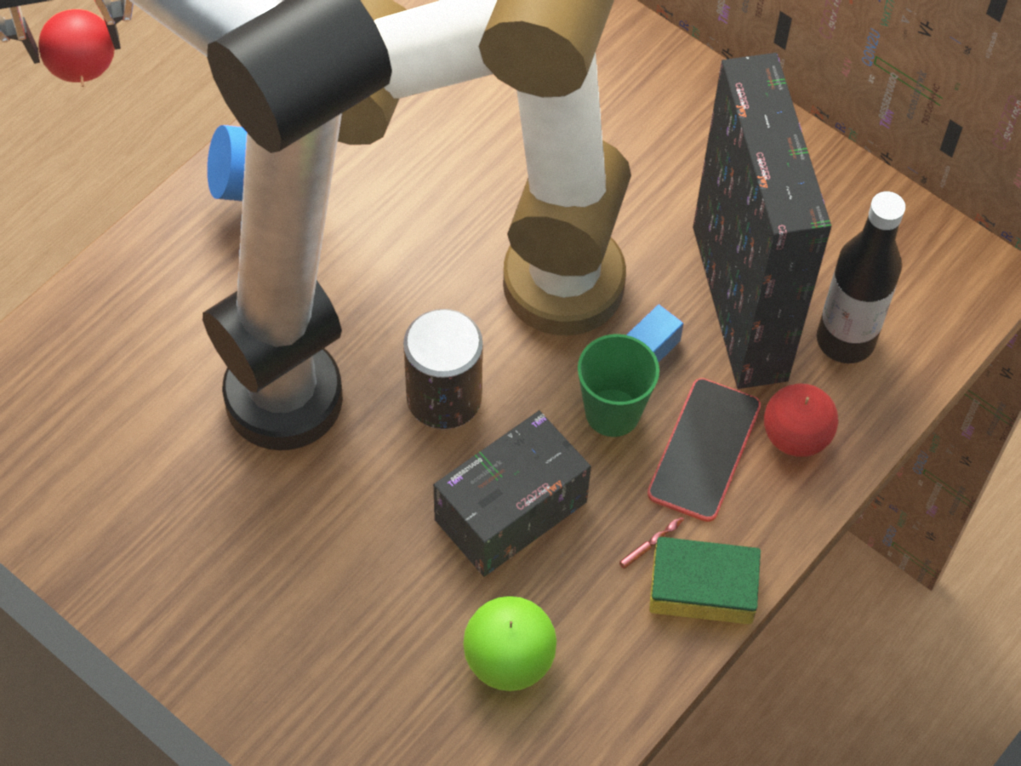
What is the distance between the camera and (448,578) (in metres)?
1.871

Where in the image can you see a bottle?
(863, 284)

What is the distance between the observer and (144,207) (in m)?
2.072

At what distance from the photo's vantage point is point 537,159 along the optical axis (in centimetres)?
180.8

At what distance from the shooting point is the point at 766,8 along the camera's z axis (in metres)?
2.206

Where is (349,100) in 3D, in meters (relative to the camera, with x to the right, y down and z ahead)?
(-0.111, -0.194, 1.380)

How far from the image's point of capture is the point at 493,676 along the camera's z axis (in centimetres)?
176.9

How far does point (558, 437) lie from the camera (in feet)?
6.104

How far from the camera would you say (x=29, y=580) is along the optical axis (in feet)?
6.110

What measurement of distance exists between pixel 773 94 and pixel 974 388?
29.60 inches

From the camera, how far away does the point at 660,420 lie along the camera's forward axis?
1.959 metres

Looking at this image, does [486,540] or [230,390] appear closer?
[486,540]

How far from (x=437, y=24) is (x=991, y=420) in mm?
1057

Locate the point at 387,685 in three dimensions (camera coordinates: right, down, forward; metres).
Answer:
(-0.111, 0.274, 1.817)

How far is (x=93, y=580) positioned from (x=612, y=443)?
20.01 inches

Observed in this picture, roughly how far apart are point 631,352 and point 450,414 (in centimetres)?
18.3
